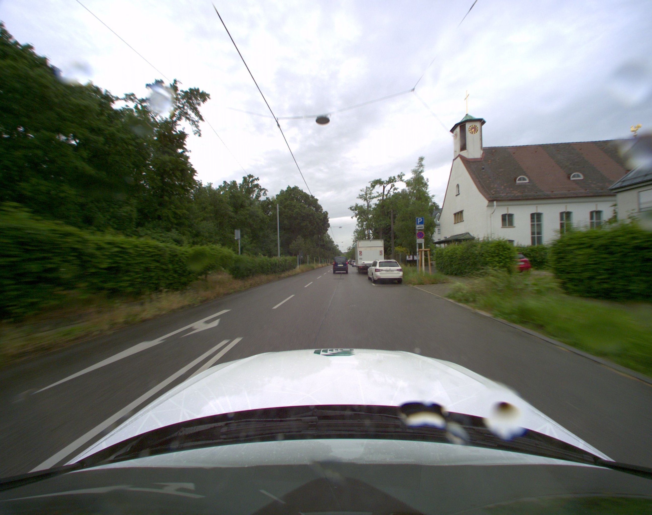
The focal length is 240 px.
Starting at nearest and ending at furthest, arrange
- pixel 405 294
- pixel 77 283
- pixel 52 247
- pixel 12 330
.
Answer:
pixel 12 330, pixel 52 247, pixel 77 283, pixel 405 294

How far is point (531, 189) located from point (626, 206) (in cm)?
851

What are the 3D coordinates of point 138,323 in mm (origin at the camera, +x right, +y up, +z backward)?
(-5105, -1772, -6504)

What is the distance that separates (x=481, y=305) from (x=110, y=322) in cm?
978

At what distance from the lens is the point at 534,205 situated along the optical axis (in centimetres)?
2320

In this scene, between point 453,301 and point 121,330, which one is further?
point 453,301

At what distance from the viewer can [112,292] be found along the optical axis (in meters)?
6.83

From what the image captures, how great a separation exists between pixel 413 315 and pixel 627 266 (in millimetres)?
6212

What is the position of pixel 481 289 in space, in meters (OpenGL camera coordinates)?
(4.56, -0.99, -7.36)

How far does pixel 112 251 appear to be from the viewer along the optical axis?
623 cm

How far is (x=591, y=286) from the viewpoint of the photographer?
7.72 metres

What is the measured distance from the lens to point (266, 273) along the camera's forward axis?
19.1 meters

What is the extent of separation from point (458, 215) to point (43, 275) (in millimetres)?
33075

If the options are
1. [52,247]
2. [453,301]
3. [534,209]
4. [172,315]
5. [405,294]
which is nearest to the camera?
[52,247]

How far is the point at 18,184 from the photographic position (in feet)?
35.3

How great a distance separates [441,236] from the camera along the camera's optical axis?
114ft

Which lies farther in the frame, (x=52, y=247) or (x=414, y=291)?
(x=414, y=291)

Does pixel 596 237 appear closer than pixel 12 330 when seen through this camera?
No

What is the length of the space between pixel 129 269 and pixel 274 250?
35695 millimetres

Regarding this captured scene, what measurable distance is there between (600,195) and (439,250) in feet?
55.1

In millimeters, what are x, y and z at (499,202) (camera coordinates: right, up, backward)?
(16028, 5033, -23192)

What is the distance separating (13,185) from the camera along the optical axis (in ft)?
33.9

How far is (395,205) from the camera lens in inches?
1299
